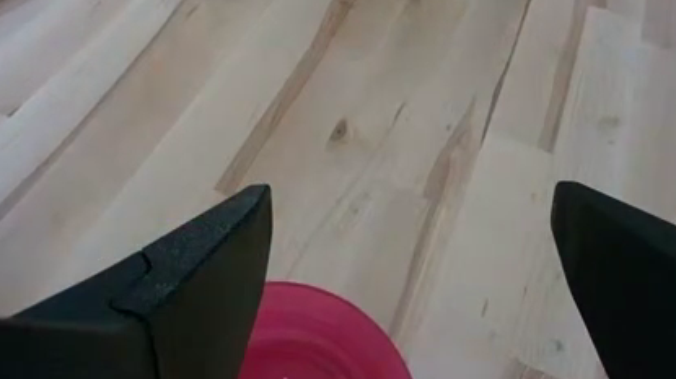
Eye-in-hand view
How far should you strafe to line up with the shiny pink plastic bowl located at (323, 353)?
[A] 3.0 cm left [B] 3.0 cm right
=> [A]
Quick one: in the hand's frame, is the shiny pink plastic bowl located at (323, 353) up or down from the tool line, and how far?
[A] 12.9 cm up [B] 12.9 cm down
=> [B]
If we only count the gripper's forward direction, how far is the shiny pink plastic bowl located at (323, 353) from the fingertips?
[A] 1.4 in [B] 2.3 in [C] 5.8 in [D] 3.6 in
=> [D]
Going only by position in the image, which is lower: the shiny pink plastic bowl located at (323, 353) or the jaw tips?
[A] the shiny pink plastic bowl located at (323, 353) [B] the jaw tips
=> [A]
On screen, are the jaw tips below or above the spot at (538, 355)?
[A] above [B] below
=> [A]
